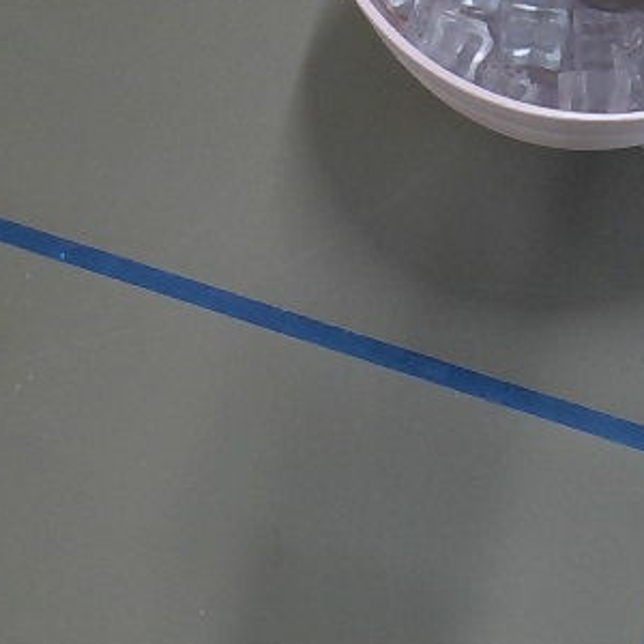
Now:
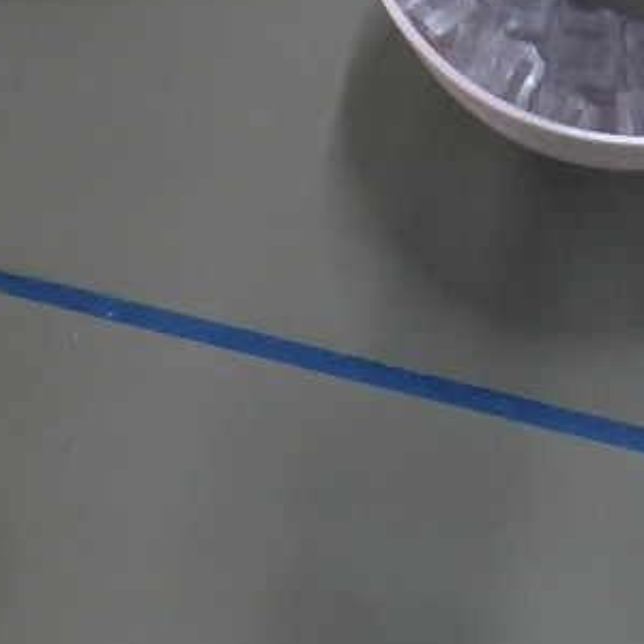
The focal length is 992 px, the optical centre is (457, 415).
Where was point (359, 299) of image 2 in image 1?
[305, 258]
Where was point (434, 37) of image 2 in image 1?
[392, 8]
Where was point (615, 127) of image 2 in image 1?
[555, 104]
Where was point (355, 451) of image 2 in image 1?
[289, 404]
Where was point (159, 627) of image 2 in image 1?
[86, 561]
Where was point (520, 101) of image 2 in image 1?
[468, 75]
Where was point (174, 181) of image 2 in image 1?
[135, 131]
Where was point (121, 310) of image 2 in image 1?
[73, 252]
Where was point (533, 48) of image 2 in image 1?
[484, 24]
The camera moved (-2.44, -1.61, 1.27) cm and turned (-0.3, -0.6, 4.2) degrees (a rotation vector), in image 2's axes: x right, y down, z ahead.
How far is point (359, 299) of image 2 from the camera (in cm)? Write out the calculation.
In image 1: (305, 258)
Lens distortion: small
Without the rotation = (305, 258) rotated by (0.3, 0.6, -4.2) degrees = (304, 264)
Parallax in x = 304 - 359 = -55 px
Pixels from centre = 304 - 457 = -153 px
Depth = (focal length × move right - pixels from centre × move ahead) / parallax = (992 × (-2.44) - (-153) × 1.27) / (-55) = (-2420.48 - (-194.31)) / (-55) = -2226.17 / (-55) = 40.5 cm
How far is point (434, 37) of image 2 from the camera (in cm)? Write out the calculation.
In image 1: (392, 8)
Lens distortion: small
Without the rotation = (392, 8) rotated by (0.3, 0.6, -4.2) degrees = (372, 8)
Parallax in x = 372 - 434 = -62 px
Pixels from centre = 372 - 457 = -85 px
Depth = (focal length × move right - pixels from centre × move ahead) / parallax = (992 × (-2.44) - (-85) × 1.27) / (-62) = (-2420.48 - (-107.95)) / (-62) = -2312.53 / (-62) = 37.3 cm
